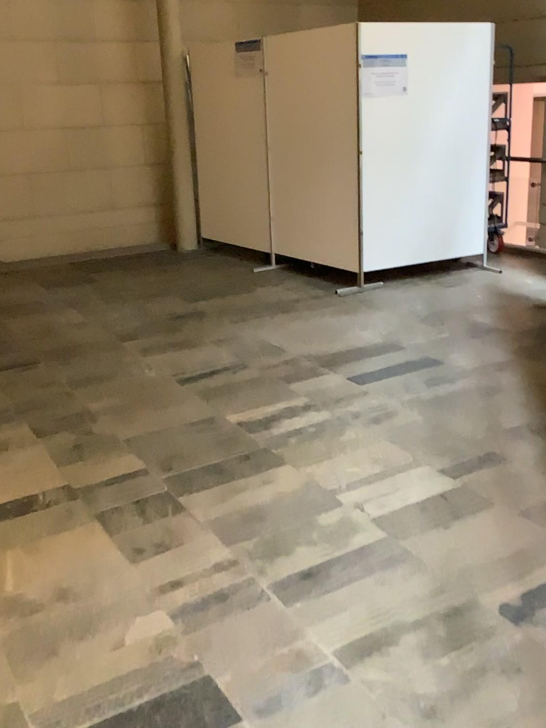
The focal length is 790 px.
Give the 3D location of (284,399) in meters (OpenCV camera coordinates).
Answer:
(0.06, 0.18, 4.01)

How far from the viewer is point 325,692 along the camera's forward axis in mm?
2071

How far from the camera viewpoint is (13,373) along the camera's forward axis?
452cm

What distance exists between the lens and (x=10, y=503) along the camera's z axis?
10.1ft

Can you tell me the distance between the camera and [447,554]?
262cm

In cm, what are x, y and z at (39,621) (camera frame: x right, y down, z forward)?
(-69, 76, 240)

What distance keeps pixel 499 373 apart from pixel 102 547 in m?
2.35

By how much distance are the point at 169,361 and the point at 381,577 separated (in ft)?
7.88

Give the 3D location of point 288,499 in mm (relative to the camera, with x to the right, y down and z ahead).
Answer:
(58, 512, 3026)

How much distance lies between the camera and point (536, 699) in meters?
2.01

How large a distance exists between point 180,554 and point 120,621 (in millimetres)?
364

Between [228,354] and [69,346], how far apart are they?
103 cm

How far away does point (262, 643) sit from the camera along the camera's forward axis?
226cm

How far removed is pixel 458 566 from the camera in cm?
255

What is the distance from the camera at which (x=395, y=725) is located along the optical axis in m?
1.95

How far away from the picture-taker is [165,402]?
4.03 meters

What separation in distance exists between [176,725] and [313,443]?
1.65 m

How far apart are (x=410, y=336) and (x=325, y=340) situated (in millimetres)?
525
